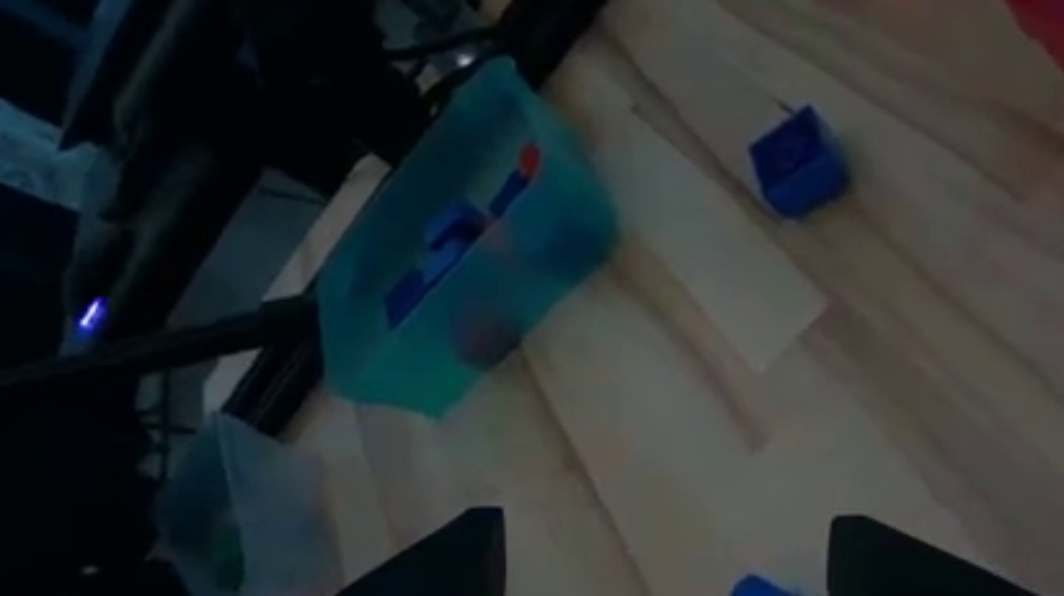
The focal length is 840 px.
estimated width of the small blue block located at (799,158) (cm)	3.4
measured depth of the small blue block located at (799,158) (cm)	34.7
